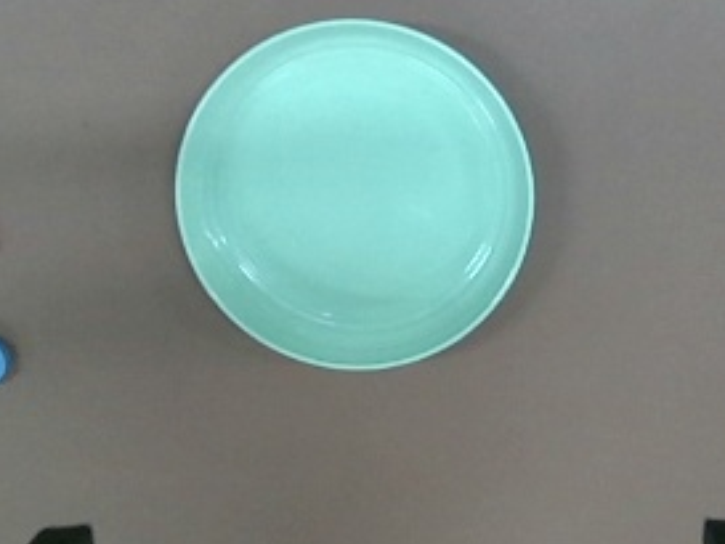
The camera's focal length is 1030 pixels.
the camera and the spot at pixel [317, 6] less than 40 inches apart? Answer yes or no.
Yes.
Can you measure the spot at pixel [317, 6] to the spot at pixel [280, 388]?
9.0 inches.
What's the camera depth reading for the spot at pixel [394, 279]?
23.7 inches.
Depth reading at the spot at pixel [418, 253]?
23.5 inches.
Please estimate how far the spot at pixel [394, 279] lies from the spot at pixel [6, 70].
9.9 inches.
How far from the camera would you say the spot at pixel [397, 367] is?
24.5 inches.
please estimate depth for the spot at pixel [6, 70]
23.6 inches.
